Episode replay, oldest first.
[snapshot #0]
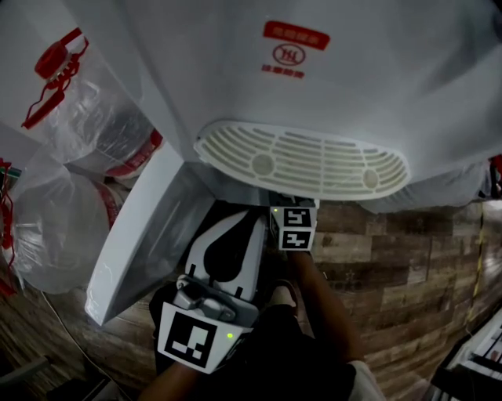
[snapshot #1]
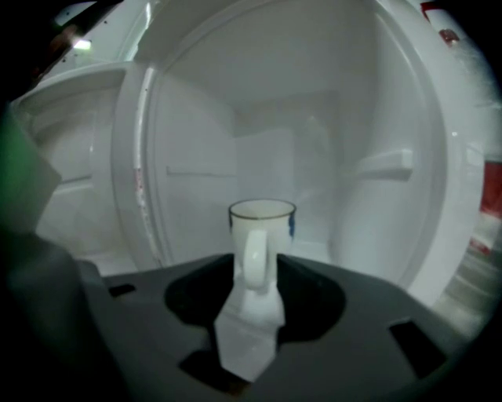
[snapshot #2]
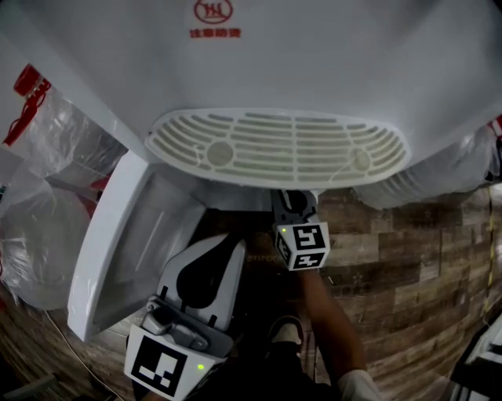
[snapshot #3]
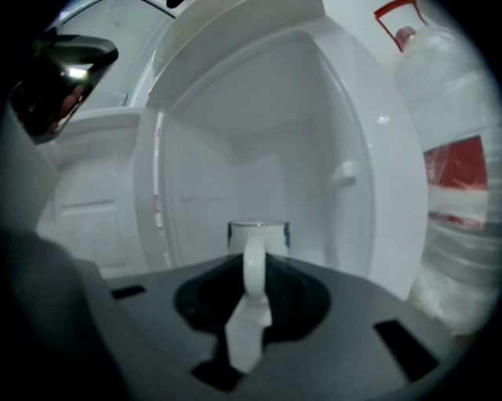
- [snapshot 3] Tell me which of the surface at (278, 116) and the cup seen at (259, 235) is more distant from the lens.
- the surface at (278, 116)
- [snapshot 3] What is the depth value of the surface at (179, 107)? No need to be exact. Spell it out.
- fifteen centimetres
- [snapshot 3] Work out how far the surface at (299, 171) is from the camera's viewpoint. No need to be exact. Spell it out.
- twenty-two centimetres
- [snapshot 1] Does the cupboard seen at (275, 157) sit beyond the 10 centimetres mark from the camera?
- yes
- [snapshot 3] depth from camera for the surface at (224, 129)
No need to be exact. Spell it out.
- twenty-four centimetres
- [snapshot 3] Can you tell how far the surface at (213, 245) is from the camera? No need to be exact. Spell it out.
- twenty-three centimetres
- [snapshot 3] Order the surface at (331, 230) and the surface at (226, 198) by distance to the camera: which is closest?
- the surface at (331, 230)
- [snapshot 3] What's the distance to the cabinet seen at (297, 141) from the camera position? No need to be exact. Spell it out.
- twenty-one centimetres
